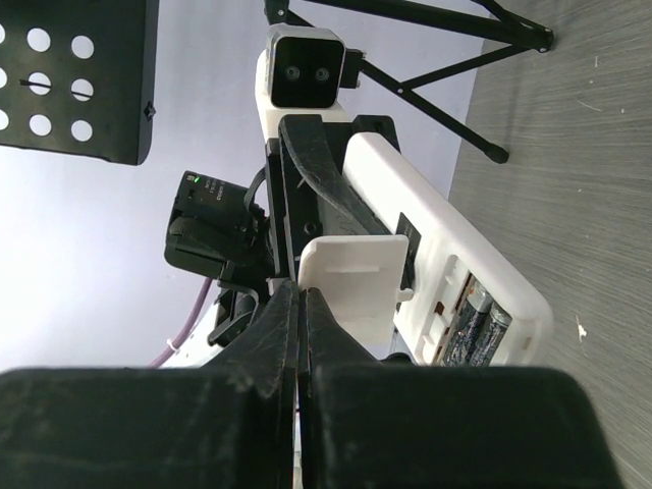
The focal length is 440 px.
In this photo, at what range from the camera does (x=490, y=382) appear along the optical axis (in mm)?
34

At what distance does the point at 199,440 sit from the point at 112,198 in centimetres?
72.9

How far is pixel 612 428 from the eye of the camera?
0.344 meters

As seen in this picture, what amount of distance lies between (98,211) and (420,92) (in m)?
0.537

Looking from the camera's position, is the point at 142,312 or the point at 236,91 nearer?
the point at 236,91

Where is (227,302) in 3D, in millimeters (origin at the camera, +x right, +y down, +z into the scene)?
(-86, 50, 383)

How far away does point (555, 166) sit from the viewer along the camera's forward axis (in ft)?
1.475

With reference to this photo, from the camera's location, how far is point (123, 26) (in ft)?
1.463

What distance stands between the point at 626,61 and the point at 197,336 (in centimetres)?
43.9

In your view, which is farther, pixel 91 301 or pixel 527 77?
pixel 91 301

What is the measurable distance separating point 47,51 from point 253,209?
0.317m

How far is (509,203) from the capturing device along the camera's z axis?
520 millimetres

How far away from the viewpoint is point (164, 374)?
34mm

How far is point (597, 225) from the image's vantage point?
0.387m

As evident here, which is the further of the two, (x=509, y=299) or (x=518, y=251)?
(x=518, y=251)

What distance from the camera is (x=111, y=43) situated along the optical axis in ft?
1.472

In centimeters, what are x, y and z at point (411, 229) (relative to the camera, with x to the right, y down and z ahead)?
(3.1, -0.5, 16.4)

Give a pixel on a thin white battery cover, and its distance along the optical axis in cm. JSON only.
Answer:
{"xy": [354, 280], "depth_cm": 14.3}
